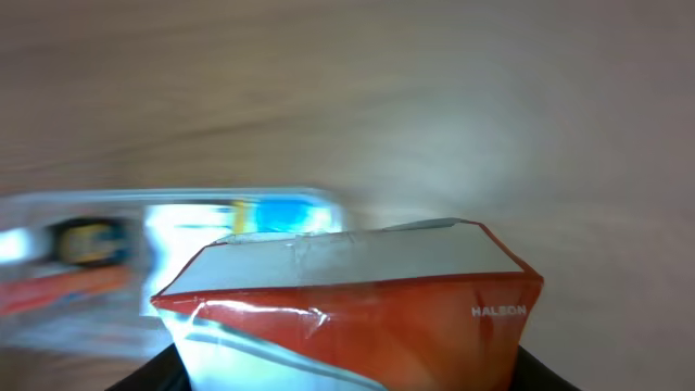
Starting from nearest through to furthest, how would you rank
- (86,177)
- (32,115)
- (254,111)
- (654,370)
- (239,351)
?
(239,351) < (654,370) < (254,111) < (86,177) < (32,115)

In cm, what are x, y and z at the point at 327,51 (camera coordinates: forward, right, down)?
(37.0, -1.8, -15.0)

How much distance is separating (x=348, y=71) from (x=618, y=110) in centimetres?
24.5

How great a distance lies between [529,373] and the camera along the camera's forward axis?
0.06 meters

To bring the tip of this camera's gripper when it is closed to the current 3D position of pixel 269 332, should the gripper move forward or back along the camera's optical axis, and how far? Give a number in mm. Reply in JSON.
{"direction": "back", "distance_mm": 35}

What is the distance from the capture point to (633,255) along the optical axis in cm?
28.7

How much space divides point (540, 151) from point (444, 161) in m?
0.08

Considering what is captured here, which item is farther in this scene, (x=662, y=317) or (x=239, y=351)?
(x=662, y=317)

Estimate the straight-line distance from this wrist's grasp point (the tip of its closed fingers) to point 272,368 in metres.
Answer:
0.04

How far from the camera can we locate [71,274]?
34.6cm

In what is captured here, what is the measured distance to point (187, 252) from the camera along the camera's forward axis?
1.133 feet

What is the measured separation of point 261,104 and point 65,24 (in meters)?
0.32

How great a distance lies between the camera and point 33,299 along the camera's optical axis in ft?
1.04

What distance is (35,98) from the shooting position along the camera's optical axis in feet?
1.54

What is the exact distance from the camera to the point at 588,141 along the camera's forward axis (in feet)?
0.99

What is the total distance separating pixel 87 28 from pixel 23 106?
141mm

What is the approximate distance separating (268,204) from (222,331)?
10.59 inches

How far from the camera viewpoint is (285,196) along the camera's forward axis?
0.37 metres

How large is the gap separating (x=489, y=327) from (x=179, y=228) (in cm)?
34.4

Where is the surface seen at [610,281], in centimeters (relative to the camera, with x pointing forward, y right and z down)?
(29.0, 22.1, 7.3)

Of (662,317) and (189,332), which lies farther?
(662,317)

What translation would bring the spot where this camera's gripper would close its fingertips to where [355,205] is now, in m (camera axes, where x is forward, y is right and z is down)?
(0.255, 0.011, -0.023)

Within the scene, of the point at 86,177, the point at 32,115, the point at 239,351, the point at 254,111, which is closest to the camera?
the point at 239,351

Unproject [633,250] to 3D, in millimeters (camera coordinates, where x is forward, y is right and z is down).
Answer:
(288, 239, 46)

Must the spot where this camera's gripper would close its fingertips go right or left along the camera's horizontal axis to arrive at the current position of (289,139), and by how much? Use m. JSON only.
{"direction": "left", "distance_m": 0.058}

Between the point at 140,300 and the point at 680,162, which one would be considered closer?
the point at 680,162

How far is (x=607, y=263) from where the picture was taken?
29.2 cm
